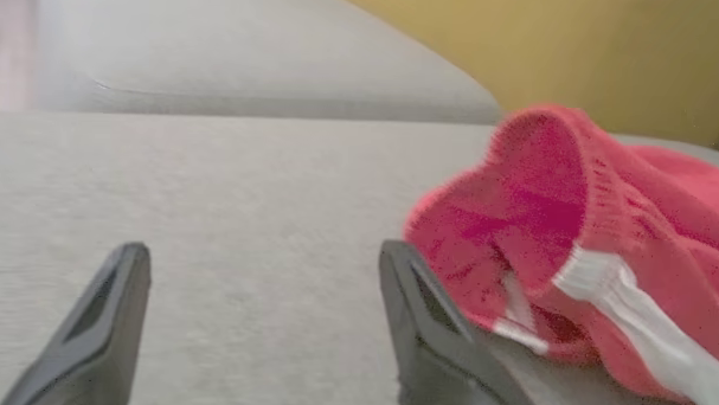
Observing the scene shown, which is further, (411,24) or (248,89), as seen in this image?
(411,24)

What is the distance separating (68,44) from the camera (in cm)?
62.2

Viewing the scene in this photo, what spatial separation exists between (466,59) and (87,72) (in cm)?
57.1

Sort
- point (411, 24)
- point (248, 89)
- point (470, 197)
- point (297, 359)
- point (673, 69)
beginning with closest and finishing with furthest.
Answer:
point (297, 359)
point (470, 197)
point (248, 89)
point (673, 69)
point (411, 24)

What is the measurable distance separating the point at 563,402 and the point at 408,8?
0.910m

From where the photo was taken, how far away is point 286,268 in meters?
0.261

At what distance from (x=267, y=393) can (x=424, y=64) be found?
2.143 ft

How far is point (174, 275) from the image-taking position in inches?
9.32

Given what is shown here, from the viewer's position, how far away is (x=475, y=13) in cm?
90.6

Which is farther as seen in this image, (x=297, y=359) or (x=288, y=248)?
(x=288, y=248)

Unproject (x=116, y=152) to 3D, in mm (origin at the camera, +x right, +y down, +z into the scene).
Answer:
(-143, -30, 326)

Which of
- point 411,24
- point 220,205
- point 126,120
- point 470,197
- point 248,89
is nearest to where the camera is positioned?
point 470,197

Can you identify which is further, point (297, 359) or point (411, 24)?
point (411, 24)

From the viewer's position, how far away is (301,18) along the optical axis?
0.806m

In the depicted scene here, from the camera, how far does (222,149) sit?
360 millimetres

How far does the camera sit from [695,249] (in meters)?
0.248

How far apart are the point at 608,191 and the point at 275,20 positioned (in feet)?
2.054

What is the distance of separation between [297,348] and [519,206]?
4.65 inches

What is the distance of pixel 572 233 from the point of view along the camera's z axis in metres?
0.267

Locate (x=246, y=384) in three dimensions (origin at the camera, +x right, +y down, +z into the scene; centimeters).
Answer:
(-3.9, 6.4, 19.9)

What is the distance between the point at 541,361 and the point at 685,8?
0.636m

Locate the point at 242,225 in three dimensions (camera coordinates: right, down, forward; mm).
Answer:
(-58, 11, 282)

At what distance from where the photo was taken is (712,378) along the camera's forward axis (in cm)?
22.6
